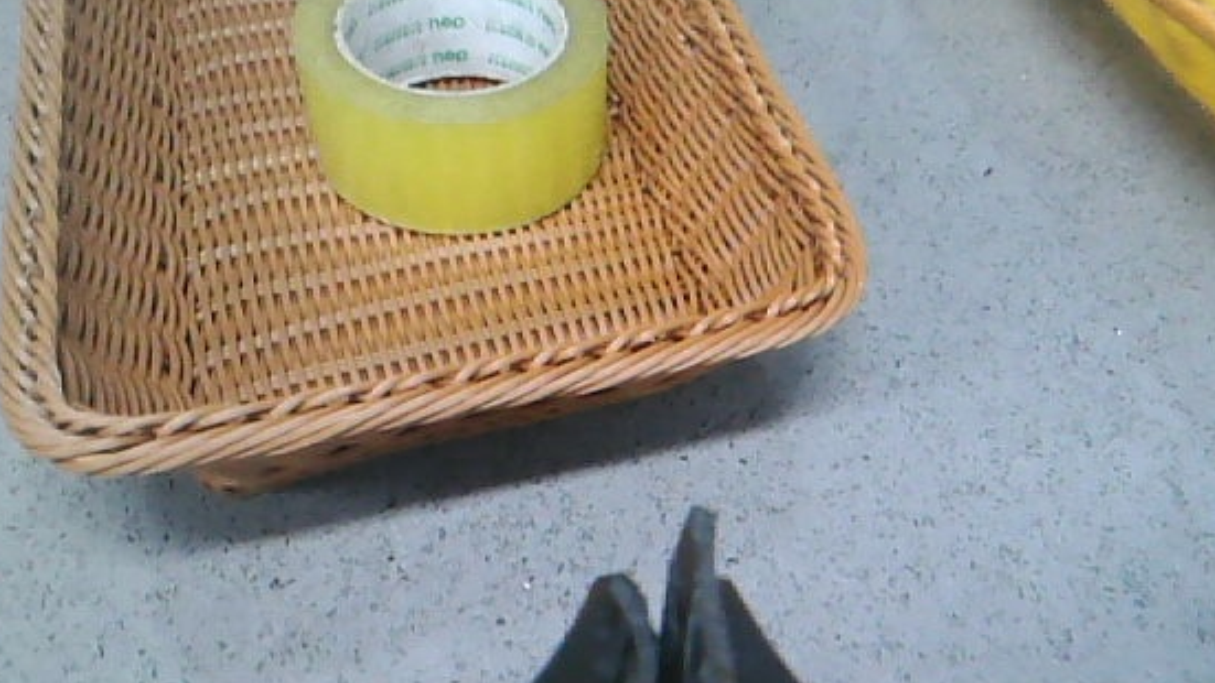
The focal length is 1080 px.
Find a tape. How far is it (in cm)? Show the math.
Location: (435, 159)
Opposite edges: (303, 88), (605, 88)
Span in the image = 605 - 303 = 302 px
Real span: about 10.2 cm
Depth = focal length * real span / span in the image = 1080 * 10.2 / 302 = 36.5 cm
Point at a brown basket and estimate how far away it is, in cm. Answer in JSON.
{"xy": [210, 316], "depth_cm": 36.6}
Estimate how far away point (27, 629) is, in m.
0.309
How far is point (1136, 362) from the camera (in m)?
0.393
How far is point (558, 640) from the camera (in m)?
0.316
